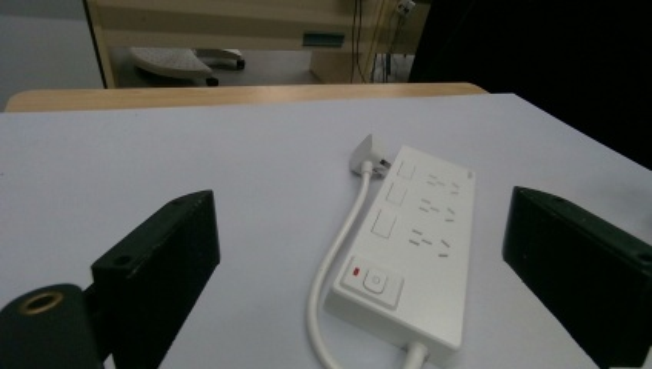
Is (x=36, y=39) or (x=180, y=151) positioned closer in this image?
(x=180, y=151)

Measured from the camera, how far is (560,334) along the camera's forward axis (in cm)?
24.3

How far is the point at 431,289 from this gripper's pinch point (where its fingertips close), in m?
0.141

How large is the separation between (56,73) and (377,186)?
4.454 ft

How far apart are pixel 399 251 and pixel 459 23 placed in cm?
144.1

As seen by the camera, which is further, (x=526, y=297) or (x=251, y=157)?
(x=251, y=157)

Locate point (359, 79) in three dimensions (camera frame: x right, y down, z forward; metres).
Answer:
(0.182, -0.589, 1.862)

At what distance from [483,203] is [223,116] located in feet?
1.018

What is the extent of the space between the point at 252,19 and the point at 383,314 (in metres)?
1.495

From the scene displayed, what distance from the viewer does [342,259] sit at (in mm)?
260

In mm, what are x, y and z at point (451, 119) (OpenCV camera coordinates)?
(194, -102, 516)

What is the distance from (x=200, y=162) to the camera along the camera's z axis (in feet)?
1.064

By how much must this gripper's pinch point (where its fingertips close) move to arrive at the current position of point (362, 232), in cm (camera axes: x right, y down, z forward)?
(1.7, 2.9, 13.9)

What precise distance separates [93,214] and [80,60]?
125.1 centimetres

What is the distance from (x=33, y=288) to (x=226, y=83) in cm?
187.9

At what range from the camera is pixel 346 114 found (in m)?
0.462

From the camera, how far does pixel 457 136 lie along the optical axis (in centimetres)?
47.2

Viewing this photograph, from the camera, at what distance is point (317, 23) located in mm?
1556

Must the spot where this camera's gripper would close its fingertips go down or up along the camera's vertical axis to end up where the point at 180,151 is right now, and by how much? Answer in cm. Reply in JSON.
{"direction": "up", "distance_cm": 4.1}

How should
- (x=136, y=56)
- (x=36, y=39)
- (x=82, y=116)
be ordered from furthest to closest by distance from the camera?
1. (x=136, y=56)
2. (x=36, y=39)
3. (x=82, y=116)

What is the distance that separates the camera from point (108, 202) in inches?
10.42

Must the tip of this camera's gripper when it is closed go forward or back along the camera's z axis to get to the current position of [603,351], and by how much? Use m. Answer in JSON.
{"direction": "back", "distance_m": 0.043}

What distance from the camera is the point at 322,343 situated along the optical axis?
7.84 inches

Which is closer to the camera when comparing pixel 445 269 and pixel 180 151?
pixel 445 269

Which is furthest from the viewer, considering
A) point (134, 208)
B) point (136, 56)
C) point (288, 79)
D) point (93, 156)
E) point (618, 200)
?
point (288, 79)

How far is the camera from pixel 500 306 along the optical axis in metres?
0.254

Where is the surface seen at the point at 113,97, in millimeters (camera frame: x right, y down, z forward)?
(-272, -111, 423)
